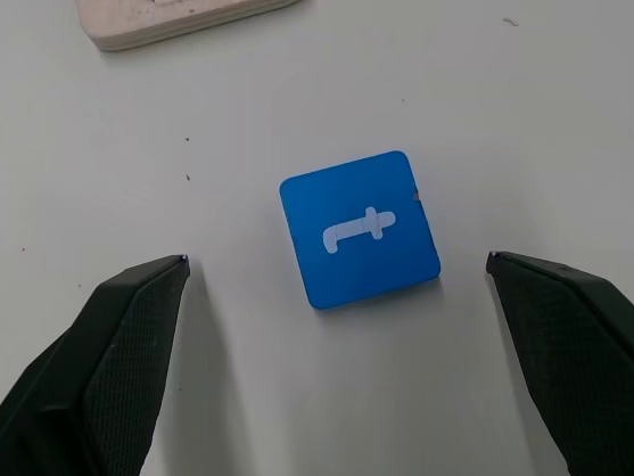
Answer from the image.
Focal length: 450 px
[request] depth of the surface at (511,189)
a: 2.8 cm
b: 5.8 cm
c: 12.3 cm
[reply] c
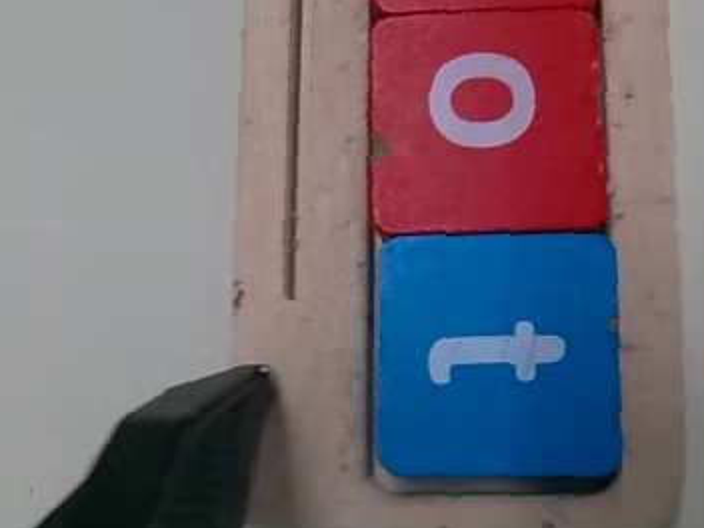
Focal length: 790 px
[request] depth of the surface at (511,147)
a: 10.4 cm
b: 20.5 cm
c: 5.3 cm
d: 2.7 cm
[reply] a
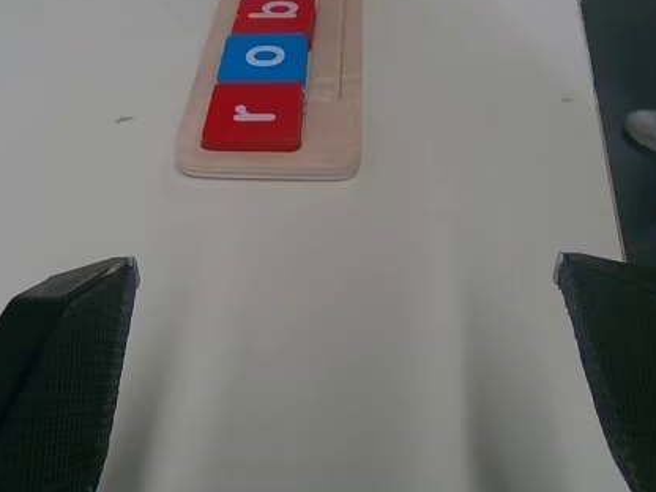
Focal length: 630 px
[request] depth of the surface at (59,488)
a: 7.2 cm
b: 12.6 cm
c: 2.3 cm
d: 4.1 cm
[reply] a
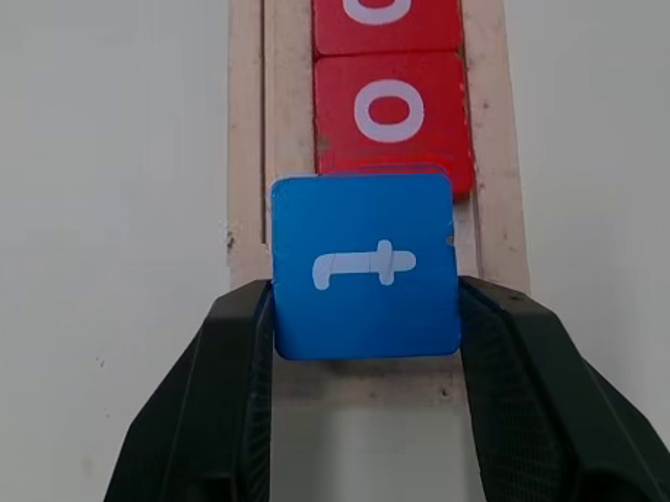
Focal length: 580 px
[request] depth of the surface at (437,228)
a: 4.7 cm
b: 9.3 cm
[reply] b
